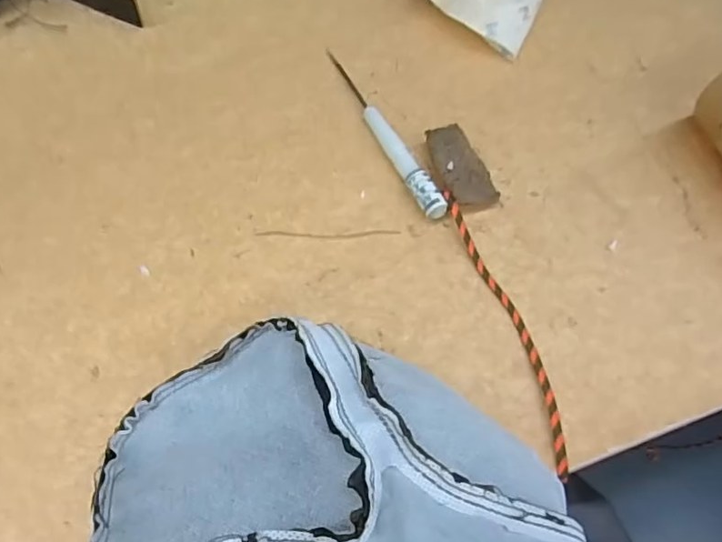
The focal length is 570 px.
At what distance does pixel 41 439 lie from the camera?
10.65 inches

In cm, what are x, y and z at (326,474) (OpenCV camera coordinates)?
(-1.2, 7.1, 18.8)

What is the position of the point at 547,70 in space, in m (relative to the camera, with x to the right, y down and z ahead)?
(0.113, -0.120, 0.380)

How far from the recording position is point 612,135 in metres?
0.36

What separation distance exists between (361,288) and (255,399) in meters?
0.11

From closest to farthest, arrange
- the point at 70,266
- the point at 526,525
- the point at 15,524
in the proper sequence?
1. the point at 526,525
2. the point at 15,524
3. the point at 70,266

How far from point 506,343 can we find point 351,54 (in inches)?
8.08

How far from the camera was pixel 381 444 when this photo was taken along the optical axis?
189 mm

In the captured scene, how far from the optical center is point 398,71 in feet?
1.22

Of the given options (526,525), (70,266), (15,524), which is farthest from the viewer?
(70,266)

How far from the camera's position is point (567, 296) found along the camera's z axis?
0.32 meters

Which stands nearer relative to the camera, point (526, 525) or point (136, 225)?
point (526, 525)

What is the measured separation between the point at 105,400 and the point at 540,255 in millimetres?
248

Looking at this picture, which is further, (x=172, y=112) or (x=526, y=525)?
(x=172, y=112)

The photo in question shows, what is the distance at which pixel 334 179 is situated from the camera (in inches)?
13.40

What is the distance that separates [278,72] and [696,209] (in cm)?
25.7

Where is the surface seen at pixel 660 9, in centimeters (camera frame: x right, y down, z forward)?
(18.8, -16.2, 40.3)

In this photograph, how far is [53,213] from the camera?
1.057 feet

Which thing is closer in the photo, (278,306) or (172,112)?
(278,306)

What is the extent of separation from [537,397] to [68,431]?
9.51 inches

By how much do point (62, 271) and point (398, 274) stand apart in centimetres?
18.8

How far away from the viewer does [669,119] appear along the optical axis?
36.6 centimetres

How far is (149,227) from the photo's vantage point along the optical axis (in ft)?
1.06
